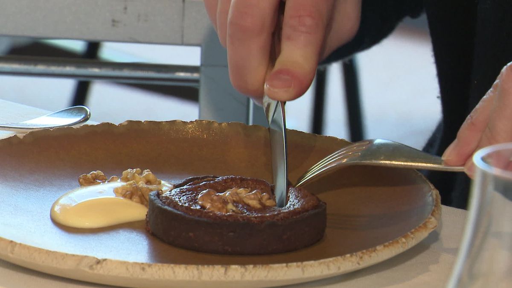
**Question:** Measure the pale yellow sauce for me, longest side.
**Answer:** Approx. 59 millimeters.

**Question:** If you stretched a string from the pale yellow sauce at pixel <97, 206> straight to the dinner knife at pixel <277, 146>, how long would it be?
**Answer:** Approx. 102 millimeters.

